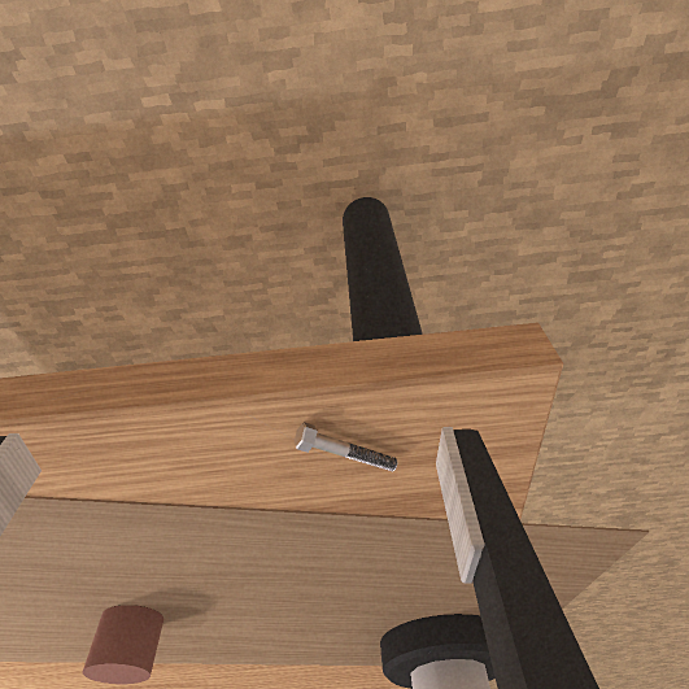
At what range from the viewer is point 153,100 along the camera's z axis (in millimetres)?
729

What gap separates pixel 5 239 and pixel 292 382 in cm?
95.9

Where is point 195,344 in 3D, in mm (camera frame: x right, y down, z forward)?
(-343, 0, 1051)

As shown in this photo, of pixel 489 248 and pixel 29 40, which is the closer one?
pixel 29 40

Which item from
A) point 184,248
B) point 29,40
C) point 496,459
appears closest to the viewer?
point 496,459

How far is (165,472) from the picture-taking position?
19.6 cm

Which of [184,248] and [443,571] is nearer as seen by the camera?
[443,571]

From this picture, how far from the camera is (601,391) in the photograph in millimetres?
1209

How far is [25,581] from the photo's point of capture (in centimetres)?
25.1

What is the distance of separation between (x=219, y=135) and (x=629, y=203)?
0.766 m

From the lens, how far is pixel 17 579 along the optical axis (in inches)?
9.81

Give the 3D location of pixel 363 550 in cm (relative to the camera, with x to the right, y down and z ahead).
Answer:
(1.0, 10.9, 24.4)

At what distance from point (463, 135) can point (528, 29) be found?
16.8 cm

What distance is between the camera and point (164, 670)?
356 millimetres

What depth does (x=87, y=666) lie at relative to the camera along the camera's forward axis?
0.255 metres

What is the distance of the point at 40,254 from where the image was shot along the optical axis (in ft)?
2.925

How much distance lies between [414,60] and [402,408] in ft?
2.340
